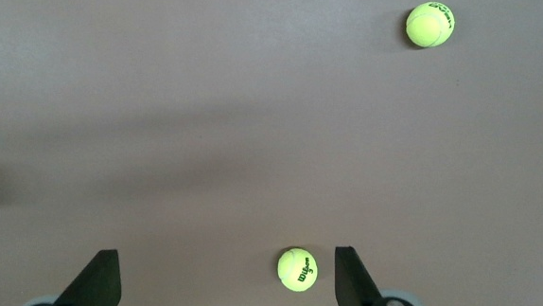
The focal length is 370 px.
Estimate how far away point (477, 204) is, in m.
0.640
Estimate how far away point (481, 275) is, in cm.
66.4
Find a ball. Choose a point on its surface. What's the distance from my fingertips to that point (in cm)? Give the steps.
Where the fingertips would meet: at (227, 253), depth ~ 16.4 cm
Ball: at (429, 26), depth ~ 53.6 cm
Forward = object depth - fingertip depth = 53.6 - 16.4 = 37.2 cm
Right of the fingertips ~ 27.3 cm
Down from the fingertips ~ -19.8 cm
Distance = sqrt(forward**2 + right**2 + down**2) = sqrt(37.2**2 + 27.3**2 + (-19.8)**2) = 50.2 cm
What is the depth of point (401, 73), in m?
0.602
